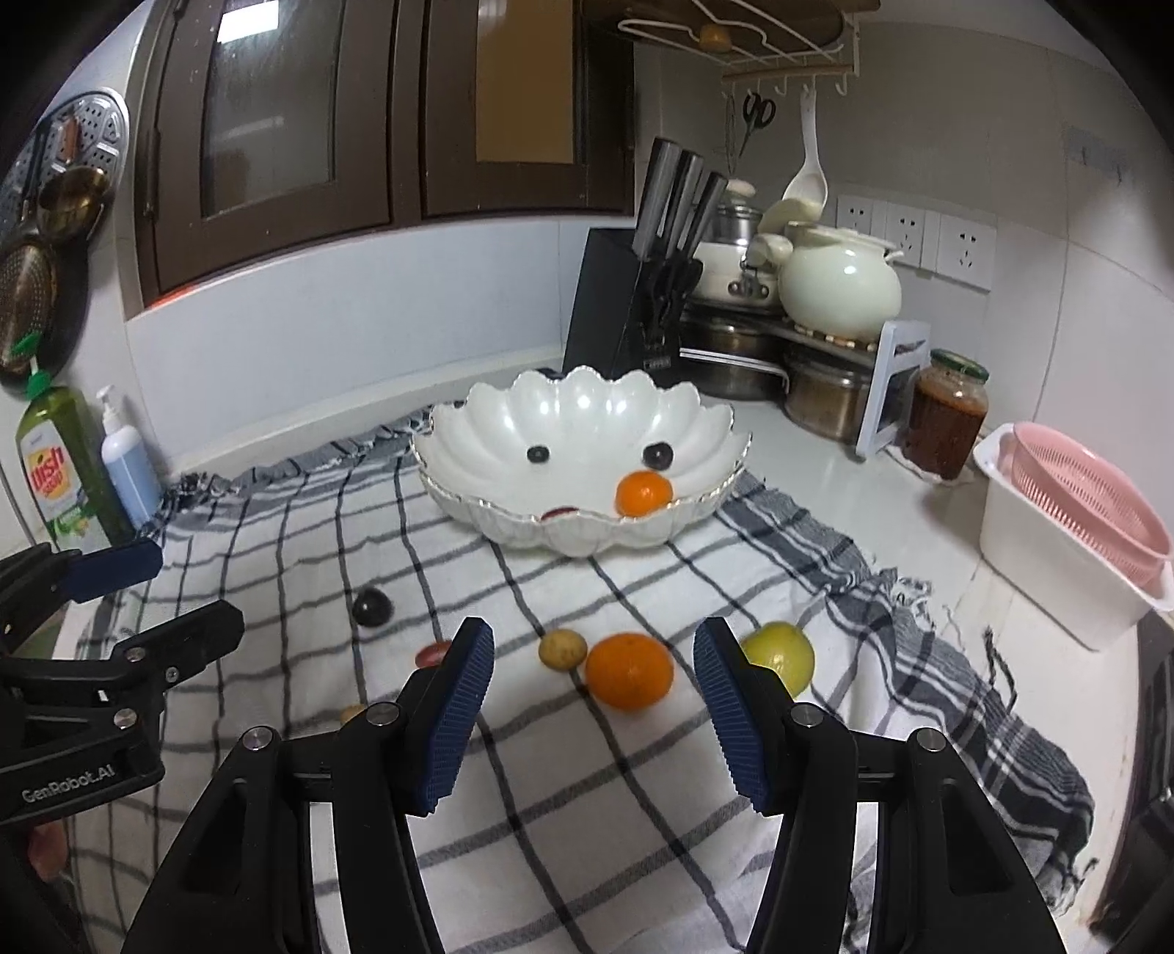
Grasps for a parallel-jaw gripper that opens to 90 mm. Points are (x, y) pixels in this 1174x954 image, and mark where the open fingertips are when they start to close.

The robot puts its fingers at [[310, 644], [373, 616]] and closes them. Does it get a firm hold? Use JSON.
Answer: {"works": false, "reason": "finger_hits_object"}

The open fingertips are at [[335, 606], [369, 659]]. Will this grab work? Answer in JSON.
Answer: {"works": false, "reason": "slips"}

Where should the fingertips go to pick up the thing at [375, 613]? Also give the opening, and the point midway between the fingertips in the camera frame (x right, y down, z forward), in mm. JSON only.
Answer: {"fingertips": [[343, 630], [406, 601]], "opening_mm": 50, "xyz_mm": [-148, 75, 275]}

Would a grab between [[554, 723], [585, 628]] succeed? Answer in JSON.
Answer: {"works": false, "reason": "slips"}

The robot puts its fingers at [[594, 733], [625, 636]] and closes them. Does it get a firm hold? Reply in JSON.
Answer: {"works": true}

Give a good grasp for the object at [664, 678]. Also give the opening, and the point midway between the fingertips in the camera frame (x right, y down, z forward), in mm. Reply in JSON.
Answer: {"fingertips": [[571, 645], [700, 710]], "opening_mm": 84, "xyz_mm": [21, 96, 238]}

